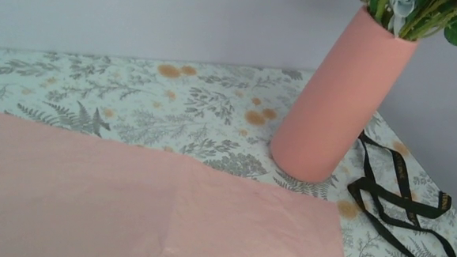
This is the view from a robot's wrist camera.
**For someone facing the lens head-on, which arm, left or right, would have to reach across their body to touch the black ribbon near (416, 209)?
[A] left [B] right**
B

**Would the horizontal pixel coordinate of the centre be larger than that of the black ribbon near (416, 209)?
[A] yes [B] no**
B

